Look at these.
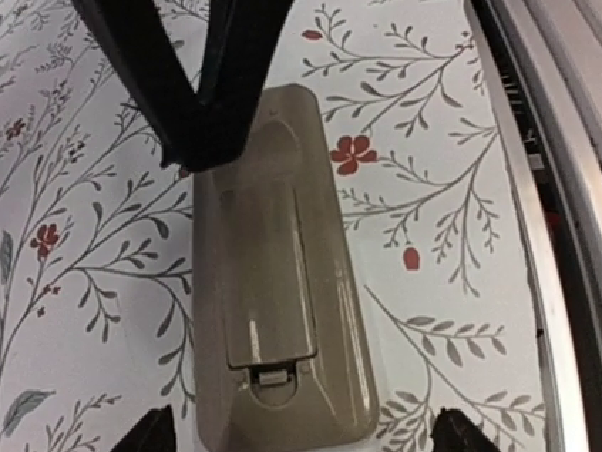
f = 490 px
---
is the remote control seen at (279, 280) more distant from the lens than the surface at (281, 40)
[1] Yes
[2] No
2
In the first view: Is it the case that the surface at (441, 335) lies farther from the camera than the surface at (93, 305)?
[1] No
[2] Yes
1
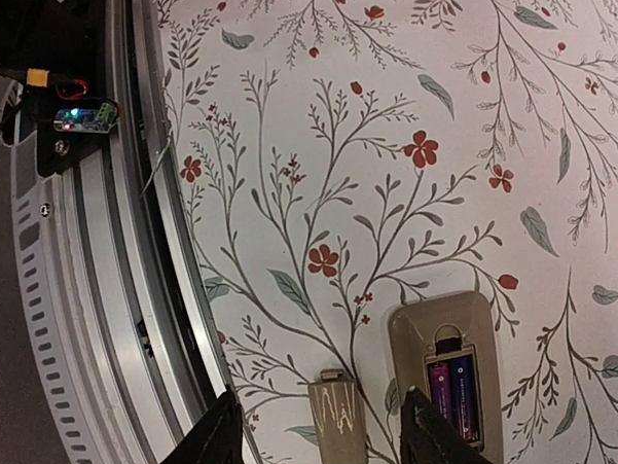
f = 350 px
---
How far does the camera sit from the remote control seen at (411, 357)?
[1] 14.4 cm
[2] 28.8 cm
1
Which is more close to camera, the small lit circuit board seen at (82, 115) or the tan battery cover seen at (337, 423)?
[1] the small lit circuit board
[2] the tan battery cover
2
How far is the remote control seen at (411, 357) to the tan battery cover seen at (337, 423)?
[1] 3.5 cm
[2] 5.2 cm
2
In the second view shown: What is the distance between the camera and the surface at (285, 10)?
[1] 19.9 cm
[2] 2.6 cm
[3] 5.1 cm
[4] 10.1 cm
1
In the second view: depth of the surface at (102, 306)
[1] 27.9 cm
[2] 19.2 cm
2
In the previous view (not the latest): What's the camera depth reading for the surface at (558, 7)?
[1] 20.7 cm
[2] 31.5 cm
1
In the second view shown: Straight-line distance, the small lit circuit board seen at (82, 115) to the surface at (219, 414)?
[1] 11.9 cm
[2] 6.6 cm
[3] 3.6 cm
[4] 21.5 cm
4
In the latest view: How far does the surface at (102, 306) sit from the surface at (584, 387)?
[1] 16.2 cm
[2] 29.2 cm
2
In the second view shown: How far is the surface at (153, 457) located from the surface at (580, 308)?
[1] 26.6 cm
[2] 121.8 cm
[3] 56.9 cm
1
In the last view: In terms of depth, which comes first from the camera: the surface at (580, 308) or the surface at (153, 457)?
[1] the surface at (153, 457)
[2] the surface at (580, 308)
2
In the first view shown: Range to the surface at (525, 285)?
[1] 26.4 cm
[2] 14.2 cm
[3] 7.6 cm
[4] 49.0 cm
2
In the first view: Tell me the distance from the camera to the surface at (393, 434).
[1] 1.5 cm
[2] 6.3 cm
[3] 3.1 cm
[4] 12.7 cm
4
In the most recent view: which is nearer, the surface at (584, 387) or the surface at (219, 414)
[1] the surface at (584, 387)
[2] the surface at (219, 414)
2
